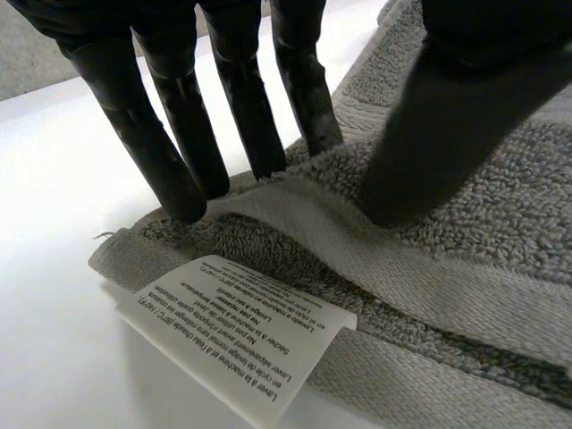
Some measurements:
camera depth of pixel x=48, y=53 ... 50.0 cm
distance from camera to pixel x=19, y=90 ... 50.1 cm
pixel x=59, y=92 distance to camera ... 46.4 cm
